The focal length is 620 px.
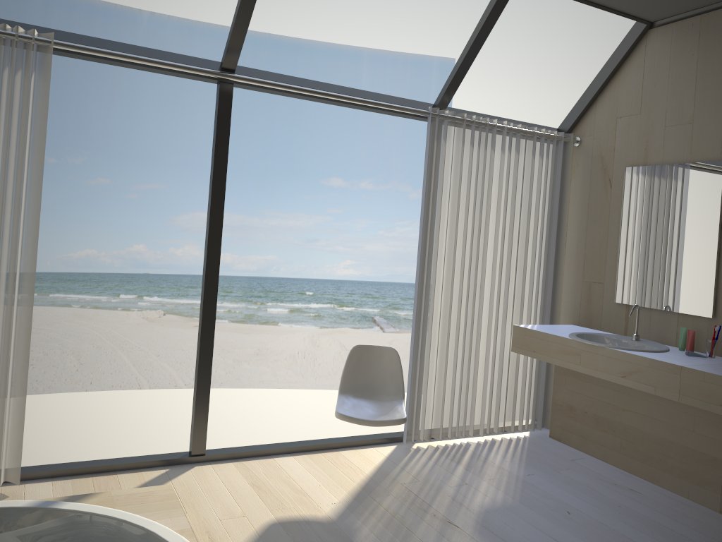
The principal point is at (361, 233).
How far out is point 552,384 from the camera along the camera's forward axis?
436 centimetres

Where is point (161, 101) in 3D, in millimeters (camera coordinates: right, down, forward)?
(-4165, -2763, 13053)

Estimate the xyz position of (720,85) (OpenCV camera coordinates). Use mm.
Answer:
(2020, -833, 3503)

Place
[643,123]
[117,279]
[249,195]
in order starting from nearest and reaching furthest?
1. [643,123]
2. [117,279]
3. [249,195]

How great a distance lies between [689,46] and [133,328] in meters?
11.8

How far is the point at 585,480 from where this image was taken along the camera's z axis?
354 cm

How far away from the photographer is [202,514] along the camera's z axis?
9.07 feet

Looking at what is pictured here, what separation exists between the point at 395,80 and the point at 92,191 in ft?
23.0

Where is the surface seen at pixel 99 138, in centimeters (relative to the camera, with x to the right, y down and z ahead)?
(-525, -191, 1255)

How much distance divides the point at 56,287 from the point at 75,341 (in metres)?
1.16

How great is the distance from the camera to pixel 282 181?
13921 mm

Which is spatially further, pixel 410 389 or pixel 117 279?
pixel 117 279

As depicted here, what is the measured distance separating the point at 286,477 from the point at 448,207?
183 centimetres

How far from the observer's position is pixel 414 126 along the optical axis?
14.5 meters

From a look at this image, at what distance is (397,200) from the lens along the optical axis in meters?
14.4

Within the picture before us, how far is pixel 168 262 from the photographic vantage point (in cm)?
1321

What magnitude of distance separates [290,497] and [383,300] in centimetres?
1145

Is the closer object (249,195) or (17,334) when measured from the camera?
(17,334)

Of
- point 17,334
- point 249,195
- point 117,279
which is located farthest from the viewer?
point 249,195

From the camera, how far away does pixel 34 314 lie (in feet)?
39.6

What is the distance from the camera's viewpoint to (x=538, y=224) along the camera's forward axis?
14.1 feet

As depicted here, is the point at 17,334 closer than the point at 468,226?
Yes

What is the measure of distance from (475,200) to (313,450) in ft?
5.99
